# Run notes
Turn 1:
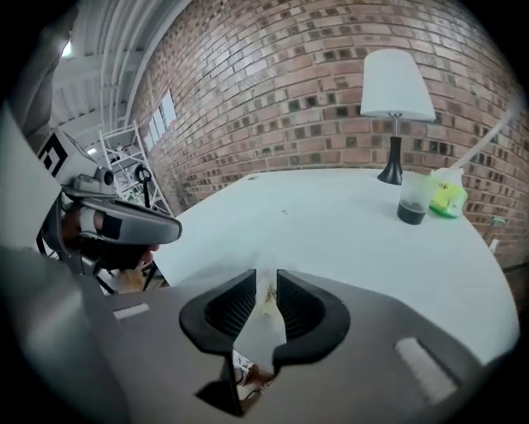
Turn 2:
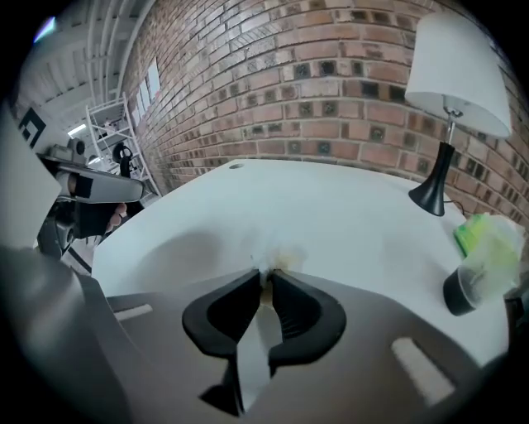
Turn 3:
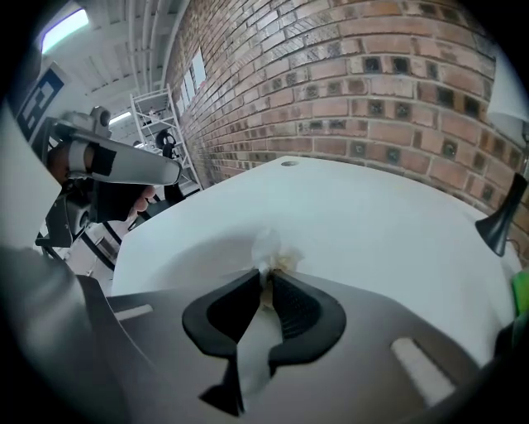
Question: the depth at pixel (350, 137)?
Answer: 29.1 centimetres

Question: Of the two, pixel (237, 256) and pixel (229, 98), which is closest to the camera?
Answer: Pixel (237, 256)

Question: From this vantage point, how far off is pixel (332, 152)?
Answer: 35.6 centimetres

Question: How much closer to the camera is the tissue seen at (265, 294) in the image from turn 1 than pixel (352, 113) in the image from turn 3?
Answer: 11.9 centimetres

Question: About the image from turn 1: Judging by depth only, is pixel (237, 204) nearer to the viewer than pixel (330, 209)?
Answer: No

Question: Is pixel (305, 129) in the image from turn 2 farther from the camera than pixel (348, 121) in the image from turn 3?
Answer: Yes

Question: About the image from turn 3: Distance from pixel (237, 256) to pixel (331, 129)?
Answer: 42.1 centimetres

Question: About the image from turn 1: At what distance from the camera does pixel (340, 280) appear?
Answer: 11.6 centimetres

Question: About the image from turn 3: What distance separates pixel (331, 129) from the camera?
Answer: 32.0 centimetres

